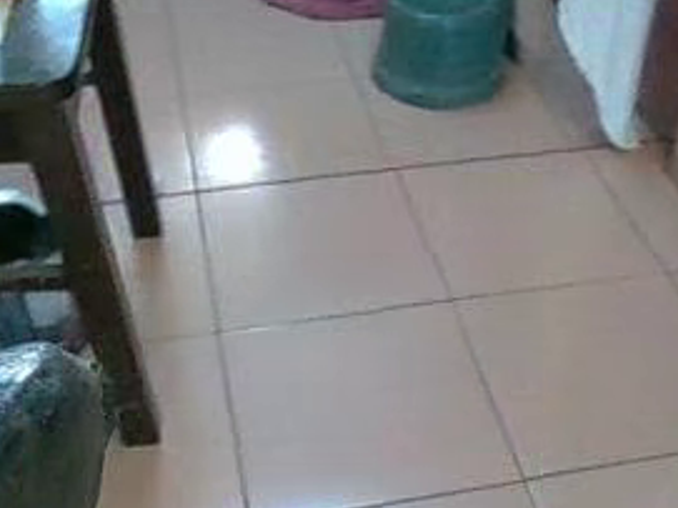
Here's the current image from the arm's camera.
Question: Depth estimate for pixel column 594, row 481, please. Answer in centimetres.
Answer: 98.9 centimetres

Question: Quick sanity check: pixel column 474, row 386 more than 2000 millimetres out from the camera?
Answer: No

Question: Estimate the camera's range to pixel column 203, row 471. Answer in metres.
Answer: 1.017 metres

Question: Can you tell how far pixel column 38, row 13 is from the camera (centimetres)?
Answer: 86.6 centimetres

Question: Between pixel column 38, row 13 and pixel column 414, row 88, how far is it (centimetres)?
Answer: 73.4 centimetres

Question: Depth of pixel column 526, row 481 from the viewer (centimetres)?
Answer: 99.2 centimetres

